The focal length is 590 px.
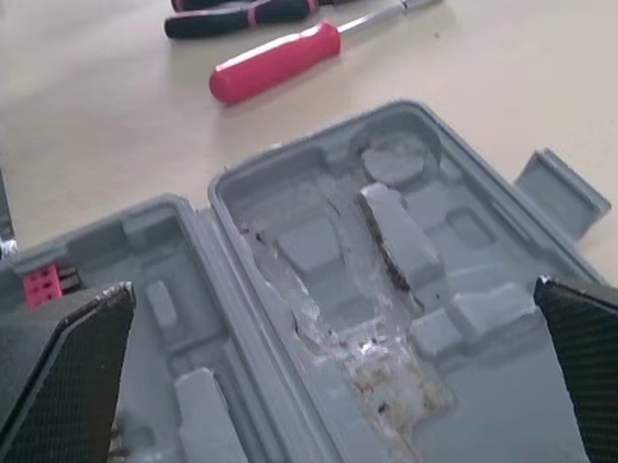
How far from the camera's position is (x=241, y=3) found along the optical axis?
1.403 ft

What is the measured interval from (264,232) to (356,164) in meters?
0.061

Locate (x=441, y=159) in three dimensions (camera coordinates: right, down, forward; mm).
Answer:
(64, -35, 295)

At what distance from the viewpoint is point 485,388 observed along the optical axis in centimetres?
22.0

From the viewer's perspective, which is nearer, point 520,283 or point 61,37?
point 520,283

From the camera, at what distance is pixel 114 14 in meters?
0.455

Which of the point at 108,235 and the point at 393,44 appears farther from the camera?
the point at 393,44

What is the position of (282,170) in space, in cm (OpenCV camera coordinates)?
(-1.4, -3.1, 30.0)

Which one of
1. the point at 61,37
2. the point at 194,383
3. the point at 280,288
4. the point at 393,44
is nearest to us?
the point at 194,383

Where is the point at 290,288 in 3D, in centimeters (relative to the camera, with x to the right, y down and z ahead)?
(-0.8, 2.5, 26.2)

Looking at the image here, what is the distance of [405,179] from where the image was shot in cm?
29.2

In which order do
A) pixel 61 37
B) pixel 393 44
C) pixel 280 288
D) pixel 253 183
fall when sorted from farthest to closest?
1. pixel 61 37
2. pixel 393 44
3. pixel 253 183
4. pixel 280 288

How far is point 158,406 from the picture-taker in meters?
0.225

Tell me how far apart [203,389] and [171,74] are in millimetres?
243

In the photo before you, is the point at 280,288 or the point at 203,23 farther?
the point at 203,23

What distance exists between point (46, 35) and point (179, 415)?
1.125 feet

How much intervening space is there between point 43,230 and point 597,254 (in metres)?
0.268

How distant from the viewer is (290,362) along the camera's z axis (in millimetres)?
226

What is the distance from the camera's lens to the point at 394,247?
0.261 meters

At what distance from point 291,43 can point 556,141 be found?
0.532 ft

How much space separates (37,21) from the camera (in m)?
0.457

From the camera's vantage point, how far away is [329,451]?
20.1 cm

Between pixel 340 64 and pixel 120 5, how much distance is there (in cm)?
19.9
